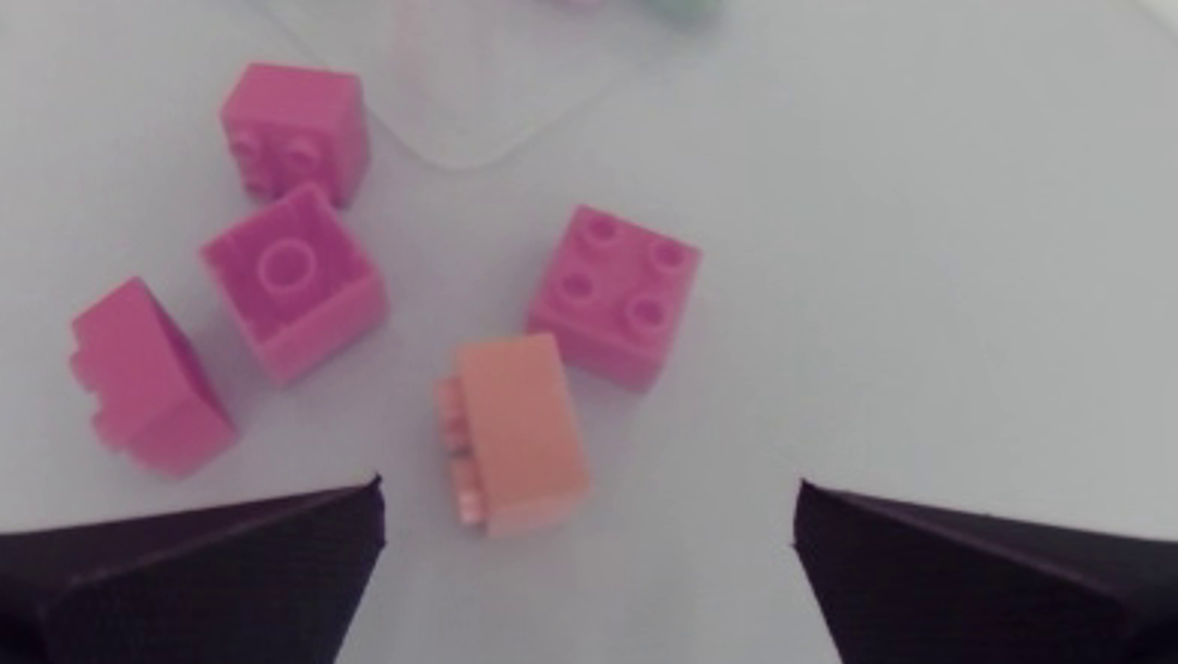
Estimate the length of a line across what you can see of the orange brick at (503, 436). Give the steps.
Real span ~ 2.6 cm
Edge pixels: (446, 448), (579, 421)
Span in the image = sqrt((579 - 446)**2 + (448 - 421)**2) = 136 px
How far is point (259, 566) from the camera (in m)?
0.07
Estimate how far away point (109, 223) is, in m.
0.15
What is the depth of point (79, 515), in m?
0.12
